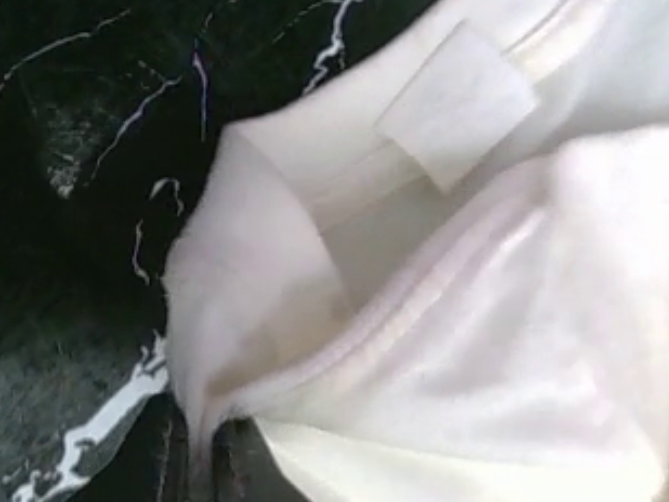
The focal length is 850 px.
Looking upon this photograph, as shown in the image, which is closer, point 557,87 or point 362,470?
point 362,470

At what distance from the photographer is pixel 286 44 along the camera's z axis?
7.00 inches

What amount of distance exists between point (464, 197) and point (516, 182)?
12 millimetres

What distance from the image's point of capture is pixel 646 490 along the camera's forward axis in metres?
0.230

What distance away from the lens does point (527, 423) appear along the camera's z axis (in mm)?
198

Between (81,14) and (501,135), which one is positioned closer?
(81,14)

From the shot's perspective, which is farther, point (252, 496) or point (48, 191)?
point (48, 191)

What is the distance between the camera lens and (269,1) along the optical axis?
17.4 centimetres

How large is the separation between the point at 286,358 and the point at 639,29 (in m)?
0.116

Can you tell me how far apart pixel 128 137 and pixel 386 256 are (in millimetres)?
63

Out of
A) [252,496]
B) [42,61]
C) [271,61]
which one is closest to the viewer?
[252,496]

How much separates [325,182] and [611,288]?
0.078 m

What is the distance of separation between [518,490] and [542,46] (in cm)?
10.2

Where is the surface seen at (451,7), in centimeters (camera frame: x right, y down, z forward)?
(2.4, -5.2, 19.0)

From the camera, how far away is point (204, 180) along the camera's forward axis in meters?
0.177

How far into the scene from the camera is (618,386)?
217 millimetres

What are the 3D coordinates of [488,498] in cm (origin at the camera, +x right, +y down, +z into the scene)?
(3.6, 5.8, 20.1)

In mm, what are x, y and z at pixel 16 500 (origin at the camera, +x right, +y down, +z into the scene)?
(-70, 55, 176)

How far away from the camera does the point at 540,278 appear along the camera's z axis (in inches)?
7.83

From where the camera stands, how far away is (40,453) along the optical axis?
17.6cm

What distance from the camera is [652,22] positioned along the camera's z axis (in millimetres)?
210

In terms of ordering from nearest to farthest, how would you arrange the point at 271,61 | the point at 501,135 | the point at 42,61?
the point at 42,61
the point at 271,61
the point at 501,135

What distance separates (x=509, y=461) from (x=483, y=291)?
0.042m
